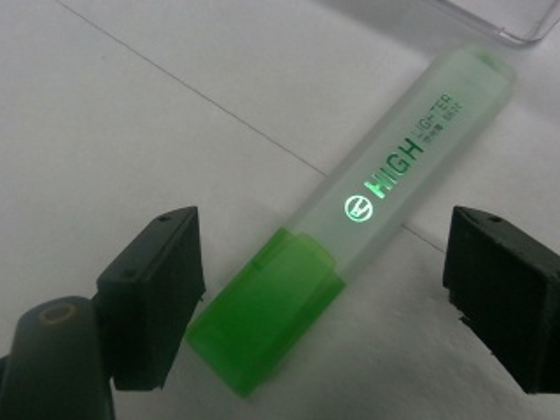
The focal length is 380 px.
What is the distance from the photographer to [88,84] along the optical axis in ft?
0.429

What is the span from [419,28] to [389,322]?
9.8 cm

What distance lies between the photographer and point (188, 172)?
0.396 feet

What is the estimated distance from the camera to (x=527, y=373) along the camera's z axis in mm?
67

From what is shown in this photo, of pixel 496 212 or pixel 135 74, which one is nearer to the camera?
pixel 496 212

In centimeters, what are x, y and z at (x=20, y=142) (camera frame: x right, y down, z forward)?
(-8.6, -2.2, 12.7)

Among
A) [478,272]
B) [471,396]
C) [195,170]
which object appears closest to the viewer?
[478,272]

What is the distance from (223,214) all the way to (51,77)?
7.9cm

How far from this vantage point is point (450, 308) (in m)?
0.104

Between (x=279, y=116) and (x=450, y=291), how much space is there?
0.074 m

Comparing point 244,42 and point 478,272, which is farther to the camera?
point 244,42

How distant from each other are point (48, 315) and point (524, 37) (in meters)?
0.154

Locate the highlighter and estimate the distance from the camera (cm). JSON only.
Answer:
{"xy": [314, 270], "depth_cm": 9.5}

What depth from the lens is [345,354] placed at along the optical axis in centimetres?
10.3

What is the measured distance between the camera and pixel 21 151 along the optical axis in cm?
12.6

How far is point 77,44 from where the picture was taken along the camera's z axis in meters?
0.135

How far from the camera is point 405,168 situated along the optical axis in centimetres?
10.1

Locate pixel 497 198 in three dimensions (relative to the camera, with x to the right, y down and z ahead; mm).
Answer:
(65, -3, 111)
